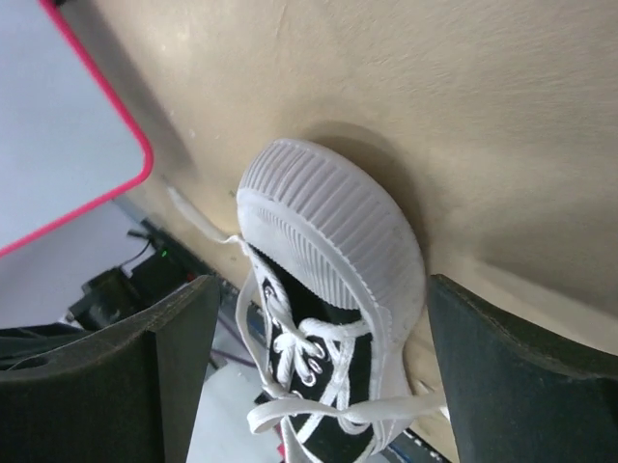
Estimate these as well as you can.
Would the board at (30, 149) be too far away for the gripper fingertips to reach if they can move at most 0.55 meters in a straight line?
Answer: no
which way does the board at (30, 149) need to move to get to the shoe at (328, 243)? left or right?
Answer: right
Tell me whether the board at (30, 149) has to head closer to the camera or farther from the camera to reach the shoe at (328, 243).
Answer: closer
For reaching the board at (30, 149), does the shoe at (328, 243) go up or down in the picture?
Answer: up
